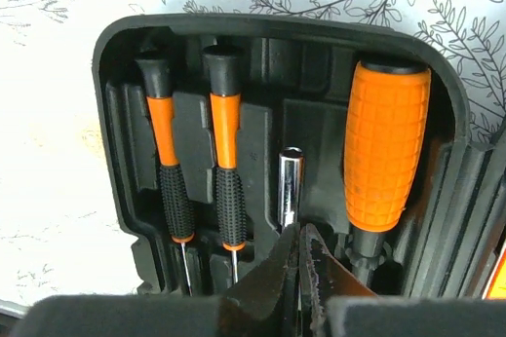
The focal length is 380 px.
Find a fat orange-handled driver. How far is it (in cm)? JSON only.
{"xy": [387, 115], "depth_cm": 12.1}
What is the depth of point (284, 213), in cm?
16.1
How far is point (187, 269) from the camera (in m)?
0.204
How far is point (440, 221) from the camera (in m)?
0.137
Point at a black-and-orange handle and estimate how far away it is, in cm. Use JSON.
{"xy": [155, 66], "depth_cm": 14.6}
